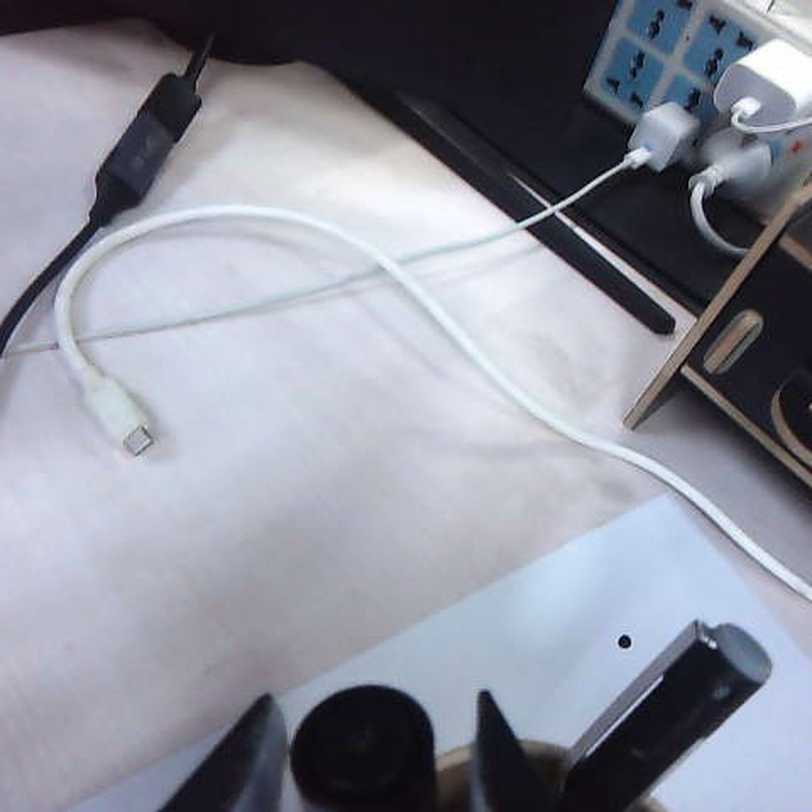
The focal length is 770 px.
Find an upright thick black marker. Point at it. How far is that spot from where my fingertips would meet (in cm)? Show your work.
Where the fingertips would meet: at (384, 703), depth ≈ 9.6 cm
Upright thick black marker: at (362, 745), depth ≈ 9.8 cm
Ahead = object depth − fingertip depth = 9.8 − 9.6 = 0.2 cm
Right of the fingertips ≈ -0.3 cm
Down from the fingertips ≈ 0.6 cm
Straight-line distance = √(ahead² + right² + down²) = √(0.2² + (-0.3)² + 0.6²) = 0.7 cm
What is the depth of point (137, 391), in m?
0.276
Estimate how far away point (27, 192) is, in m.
0.320
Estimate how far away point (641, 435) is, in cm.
32.8
